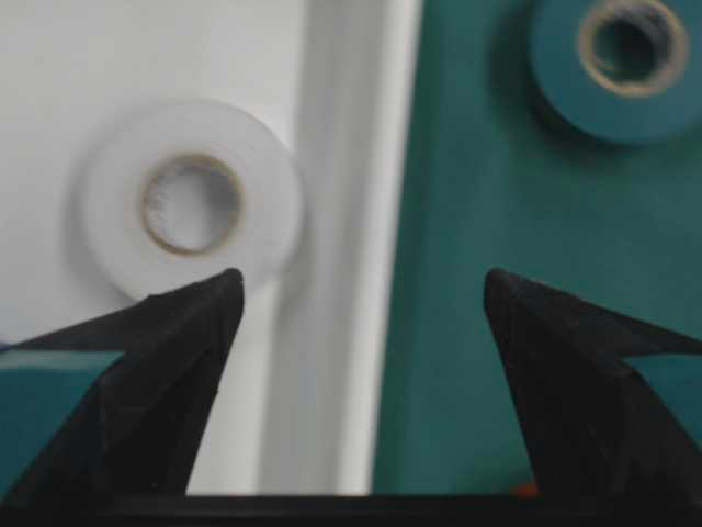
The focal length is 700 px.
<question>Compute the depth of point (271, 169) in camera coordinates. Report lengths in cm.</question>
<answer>24.8</answer>
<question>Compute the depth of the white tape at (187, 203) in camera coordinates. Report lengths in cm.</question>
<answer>26.6</answer>
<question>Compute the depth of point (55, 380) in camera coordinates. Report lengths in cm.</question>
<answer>9.4</answer>
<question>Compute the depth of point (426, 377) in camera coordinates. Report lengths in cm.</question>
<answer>26.3</answer>
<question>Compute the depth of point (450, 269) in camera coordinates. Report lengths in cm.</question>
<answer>26.5</answer>
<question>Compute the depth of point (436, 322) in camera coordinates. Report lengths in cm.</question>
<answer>26.4</answer>
